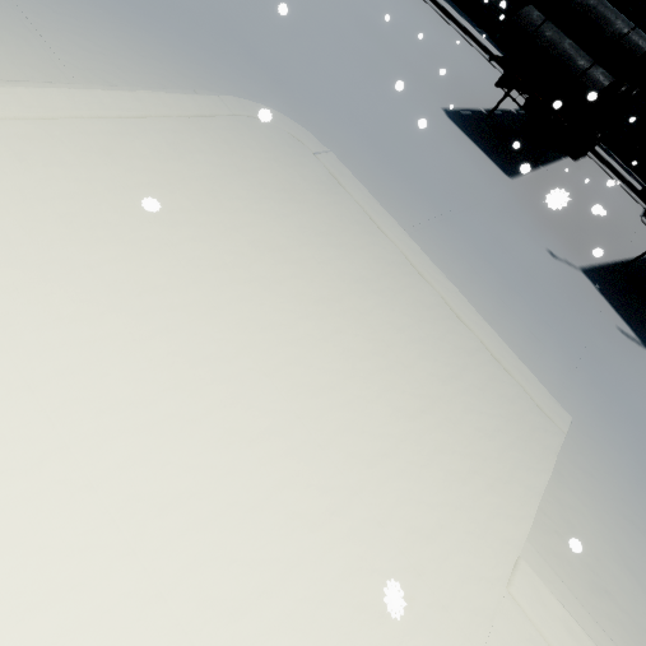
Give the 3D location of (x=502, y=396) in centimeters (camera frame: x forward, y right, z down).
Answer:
(418, 183, 75)

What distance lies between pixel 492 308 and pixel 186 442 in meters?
4.57

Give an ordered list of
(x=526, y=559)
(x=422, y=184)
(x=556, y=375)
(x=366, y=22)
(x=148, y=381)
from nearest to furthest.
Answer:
(x=148, y=381) → (x=526, y=559) → (x=556, y=375) → (x=422, y=184) → (x=366, y=22)

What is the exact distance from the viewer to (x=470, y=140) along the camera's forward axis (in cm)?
944

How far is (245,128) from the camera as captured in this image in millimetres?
4614

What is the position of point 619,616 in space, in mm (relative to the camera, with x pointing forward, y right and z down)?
(3688, 2657, 2624)

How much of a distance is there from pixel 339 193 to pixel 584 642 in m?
4.61

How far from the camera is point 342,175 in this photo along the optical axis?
5045mm

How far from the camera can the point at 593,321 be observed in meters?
7.08

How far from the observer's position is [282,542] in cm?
239

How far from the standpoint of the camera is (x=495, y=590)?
2.90 metres

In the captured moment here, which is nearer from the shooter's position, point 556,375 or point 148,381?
point 148,381

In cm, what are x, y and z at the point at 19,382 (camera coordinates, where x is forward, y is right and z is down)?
(219, -163, 32)

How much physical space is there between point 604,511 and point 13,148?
6.39m

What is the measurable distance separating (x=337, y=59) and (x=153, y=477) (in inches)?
337

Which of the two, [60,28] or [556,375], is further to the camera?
[556,375]

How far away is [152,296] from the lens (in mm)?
2863

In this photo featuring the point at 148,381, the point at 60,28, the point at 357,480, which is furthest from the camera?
the point at 60,28

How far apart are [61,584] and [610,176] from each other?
19.3 metres

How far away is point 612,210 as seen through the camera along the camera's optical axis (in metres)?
12.5

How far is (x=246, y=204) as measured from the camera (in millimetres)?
3884

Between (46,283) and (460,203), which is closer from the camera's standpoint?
(46,283)

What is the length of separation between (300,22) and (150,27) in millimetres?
4076
